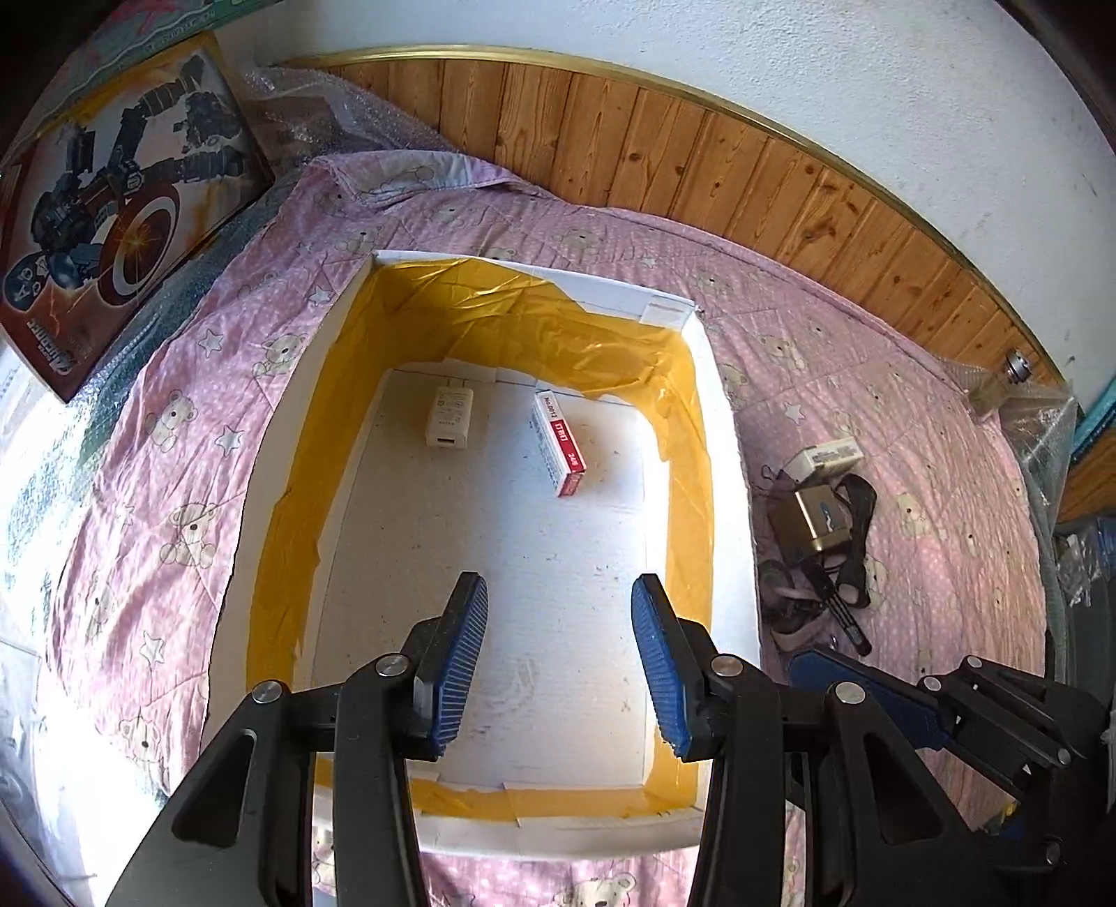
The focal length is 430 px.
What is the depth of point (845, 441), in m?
0.326
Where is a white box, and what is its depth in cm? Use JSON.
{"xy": [732, 501], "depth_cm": 20.0}
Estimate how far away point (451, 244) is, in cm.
43.6
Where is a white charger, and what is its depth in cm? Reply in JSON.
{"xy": [448, 417], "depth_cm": 30.3}
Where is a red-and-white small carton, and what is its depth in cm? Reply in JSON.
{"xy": [561, 444], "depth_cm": 28.8}
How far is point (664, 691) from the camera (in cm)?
8.1
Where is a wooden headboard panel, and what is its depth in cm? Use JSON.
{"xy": [698, 160], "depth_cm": 45.4}
